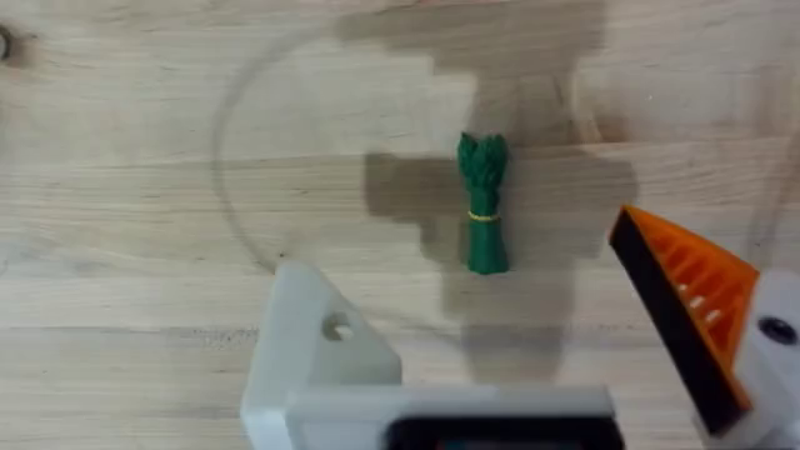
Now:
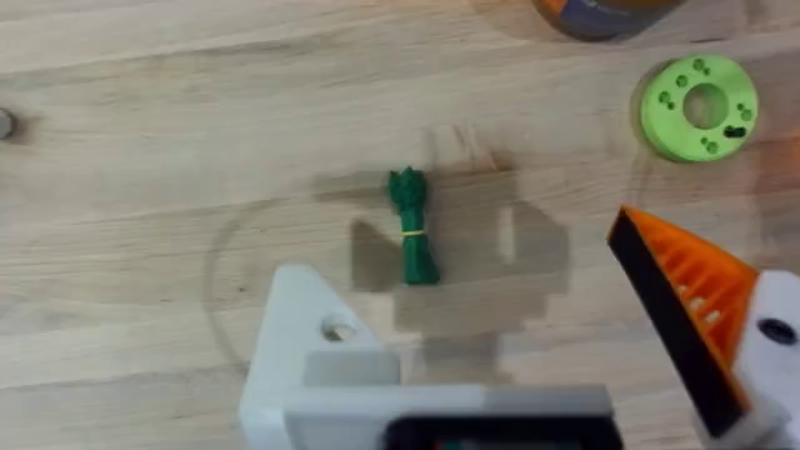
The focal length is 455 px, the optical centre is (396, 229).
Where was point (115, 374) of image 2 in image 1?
[154, 329]
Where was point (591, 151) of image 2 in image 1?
[734, 124]
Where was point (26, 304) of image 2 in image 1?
[59, 249]
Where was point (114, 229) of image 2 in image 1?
[141, 176]
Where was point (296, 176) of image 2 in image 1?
[346, 129]
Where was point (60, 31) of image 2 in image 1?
out of view
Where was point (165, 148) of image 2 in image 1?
[191, 80]
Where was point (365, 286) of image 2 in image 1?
[424, 265]
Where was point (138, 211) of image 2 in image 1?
[165, 157]
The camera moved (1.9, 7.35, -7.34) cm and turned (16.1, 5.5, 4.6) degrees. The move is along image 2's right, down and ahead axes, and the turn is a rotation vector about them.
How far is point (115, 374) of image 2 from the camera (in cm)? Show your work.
Same point in image 1: (154, 329)
Lens distortion: small
Without the rotation = (154, 329) rotated by (-16.1, -5.5, -4.6) degrees = (76, 514)
Shift in y = 514 - 374 = 140 px
Pixels from centre = 514 - 229 = 285 px
Depth = (focal length × move down - pixels from centre × move ahead) / shift = (455 × 7.35 - 285 × (-7.34)) / 140 = (3344.25 - (-2091.9)) / 140 = 5436.15 / 140 = 38.8 cm
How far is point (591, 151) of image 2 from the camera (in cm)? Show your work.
Same point in image 1: (734, 124)
Lens distortion: small
Without the rotation = (734, 124) rotated by (-16.1, -5.5, -4.6) degrees = (658, 233)
Shift in y = 233 - 151 = 82 px
Pixels from centre = 233 - 229 = 4 px
Depth = (focal length × move down - pixels from centre × move ahead) / shift = (455 × 7.35 - 4 × (-7.34)) / 82 = (3344.25 - (-29.36)) / 82 = 3373.61 / 82 = 41.1 cm
